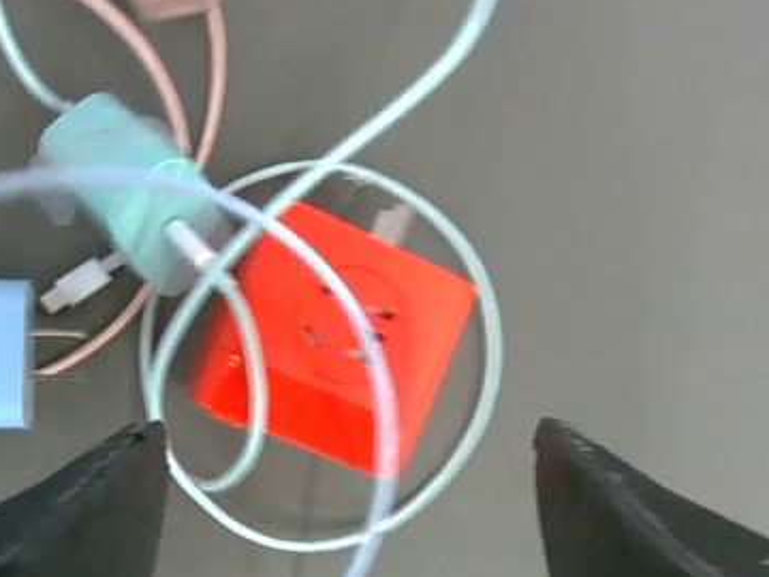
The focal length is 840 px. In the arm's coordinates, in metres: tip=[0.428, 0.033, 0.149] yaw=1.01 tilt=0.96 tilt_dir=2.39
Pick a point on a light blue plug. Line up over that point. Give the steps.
Light blue plug: at (97, 131)
Where the gripper would land: (282, 426)
Error right in the picture ≈ -0.048 m
Error up in the picture ≈ 0.078 m
Picture right, in the arm's axes = (cos(yaw), sin(yaw)) = (cos(1.01), sin(1.01)) = (0.532, 0.847)
Picture up, in the arm's axes = (-sin(yaw), cos(yaw)) = (-0.847, 0.532)
Move = error right × picture right + error up × picture up = -0.048 × (0.532, 0.847) + 0.078 × (-0.847, 0.532) = (-0.092, 0.001) m
Target = tip + move = (0.428, 0.033) + (-0.092, 0.001) = (0.336, 0.034) m
Length of the move = √((-0.092)² + 0.001²) = 0.092 m
Lined up already (within 0.02 m)? 0.092 ≥ 0.02, so no
